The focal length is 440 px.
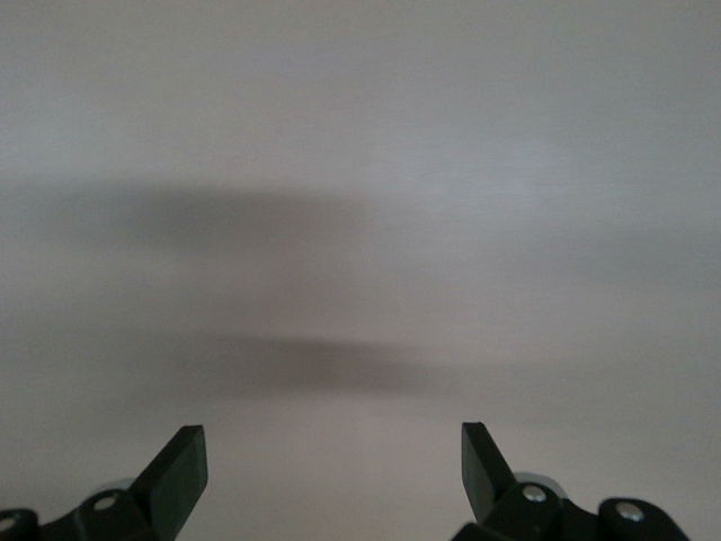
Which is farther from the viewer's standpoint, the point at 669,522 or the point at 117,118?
the point at 117,118

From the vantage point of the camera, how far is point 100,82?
0.689 ft

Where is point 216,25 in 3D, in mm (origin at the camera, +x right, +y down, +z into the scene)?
(-70, -118, 207)

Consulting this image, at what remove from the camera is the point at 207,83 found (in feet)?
0.695

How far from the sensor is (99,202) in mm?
220

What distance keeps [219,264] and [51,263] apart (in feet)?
0.286

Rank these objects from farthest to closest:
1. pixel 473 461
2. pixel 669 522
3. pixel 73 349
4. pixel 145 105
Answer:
pixel 73 349, pixel 145 105, pixel 473 461, pixel 669 522

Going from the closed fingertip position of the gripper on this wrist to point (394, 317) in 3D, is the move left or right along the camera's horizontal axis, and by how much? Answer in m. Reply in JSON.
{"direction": "right", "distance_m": 0.028}

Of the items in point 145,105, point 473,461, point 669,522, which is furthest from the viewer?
point 145,105

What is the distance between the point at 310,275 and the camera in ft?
0.755

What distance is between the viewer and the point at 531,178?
0.225 metres

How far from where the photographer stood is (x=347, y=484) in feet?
0.828

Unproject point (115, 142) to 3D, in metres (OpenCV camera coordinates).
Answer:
(-0.123, -0.065, 0.215)

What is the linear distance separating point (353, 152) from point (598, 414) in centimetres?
20.3

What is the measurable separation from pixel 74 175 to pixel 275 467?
0.621 ft

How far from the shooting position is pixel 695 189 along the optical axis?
0.229 m

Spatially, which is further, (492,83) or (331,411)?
(331,411)

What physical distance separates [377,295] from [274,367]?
0.227 feet

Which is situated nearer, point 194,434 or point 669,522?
point 669,522

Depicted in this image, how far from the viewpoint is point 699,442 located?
0.837 feet

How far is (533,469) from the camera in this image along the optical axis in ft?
0.836

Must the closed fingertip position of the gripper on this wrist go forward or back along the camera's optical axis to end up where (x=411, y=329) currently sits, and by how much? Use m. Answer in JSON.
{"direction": "forward", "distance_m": 0.073}

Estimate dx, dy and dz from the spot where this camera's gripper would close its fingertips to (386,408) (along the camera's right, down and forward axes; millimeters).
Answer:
(24, 17, 81)

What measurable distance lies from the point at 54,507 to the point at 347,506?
0.169 m

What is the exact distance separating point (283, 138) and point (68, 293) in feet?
0.459

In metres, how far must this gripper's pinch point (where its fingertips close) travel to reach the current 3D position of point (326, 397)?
0.080

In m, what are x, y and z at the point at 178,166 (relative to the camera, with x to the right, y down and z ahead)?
(-0.093, -0.053, 0.218)
